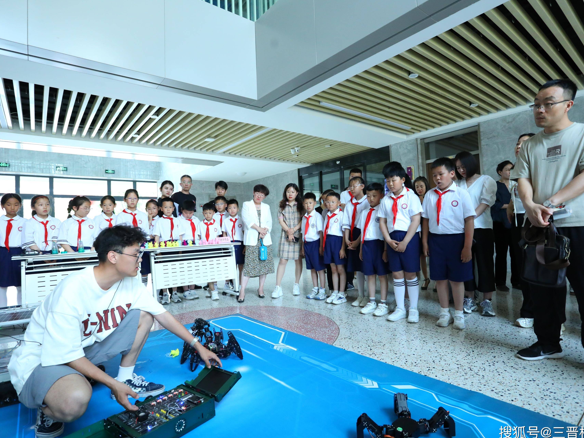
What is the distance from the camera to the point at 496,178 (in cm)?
542

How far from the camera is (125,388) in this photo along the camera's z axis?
4.45 ft

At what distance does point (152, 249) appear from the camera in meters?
3.99

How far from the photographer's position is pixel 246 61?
4611 millimetres

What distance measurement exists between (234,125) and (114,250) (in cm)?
475

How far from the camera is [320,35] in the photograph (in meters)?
3.68

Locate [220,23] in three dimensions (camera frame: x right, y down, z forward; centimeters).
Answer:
(-96, -263, 436)

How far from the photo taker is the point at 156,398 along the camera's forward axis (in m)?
1.46

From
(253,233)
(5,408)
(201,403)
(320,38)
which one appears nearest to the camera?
(201,403)

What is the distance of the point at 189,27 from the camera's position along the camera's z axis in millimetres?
4121

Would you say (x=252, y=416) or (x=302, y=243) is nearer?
(x=252, y=416)

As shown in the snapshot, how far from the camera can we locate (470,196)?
3206 mm

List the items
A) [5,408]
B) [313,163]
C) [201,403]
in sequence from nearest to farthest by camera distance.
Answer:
[201,403] < [5,408] < [313,163]

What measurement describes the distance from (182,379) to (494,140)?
5.82 metres

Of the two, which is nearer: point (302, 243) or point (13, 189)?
point (302, 243)

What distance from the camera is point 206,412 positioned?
4.76 feet

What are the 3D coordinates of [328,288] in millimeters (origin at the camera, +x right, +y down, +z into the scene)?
(529, 991, 4544)

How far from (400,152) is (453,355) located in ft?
17.9

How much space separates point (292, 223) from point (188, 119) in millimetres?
2721

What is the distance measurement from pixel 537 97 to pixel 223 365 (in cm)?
246

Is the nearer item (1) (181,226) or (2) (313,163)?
(1) (181,226)

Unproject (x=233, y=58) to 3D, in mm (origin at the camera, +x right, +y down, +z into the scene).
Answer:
(-809, -2243, 4493)

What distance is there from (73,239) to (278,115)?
339cm
